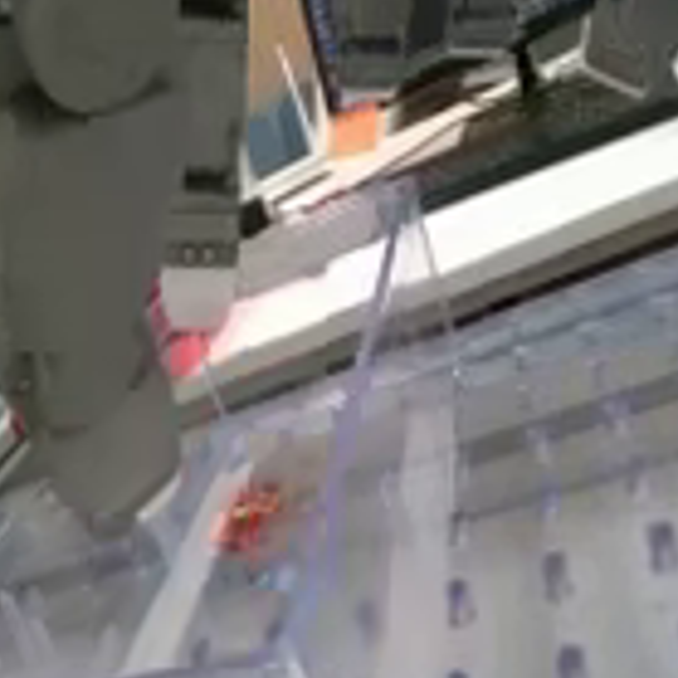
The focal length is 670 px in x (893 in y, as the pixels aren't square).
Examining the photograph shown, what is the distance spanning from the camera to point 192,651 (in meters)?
0.193

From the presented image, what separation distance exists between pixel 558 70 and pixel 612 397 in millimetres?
859

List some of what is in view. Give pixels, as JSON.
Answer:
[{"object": "clear container", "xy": [339, 465]}]

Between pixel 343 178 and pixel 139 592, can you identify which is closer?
pixel 139 592

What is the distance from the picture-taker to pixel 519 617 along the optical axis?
157 mm

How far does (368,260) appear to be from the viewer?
258 millimetres

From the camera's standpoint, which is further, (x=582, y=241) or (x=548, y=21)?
(x=548, y=21)

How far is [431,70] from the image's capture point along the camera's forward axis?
899 mm

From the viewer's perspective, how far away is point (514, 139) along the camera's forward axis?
772mm

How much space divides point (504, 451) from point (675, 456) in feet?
0.164

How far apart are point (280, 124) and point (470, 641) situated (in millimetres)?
2362

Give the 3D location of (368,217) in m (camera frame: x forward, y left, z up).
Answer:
(0.253, -0.011, 0.035)

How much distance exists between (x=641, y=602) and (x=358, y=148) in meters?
0.801

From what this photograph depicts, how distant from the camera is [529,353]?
0.830ft

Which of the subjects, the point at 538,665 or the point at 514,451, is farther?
the point at 514,451

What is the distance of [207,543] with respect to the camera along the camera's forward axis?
9.21 inches

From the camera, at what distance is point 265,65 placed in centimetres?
268.9

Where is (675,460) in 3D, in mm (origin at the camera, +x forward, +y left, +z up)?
(176, -88, -24)
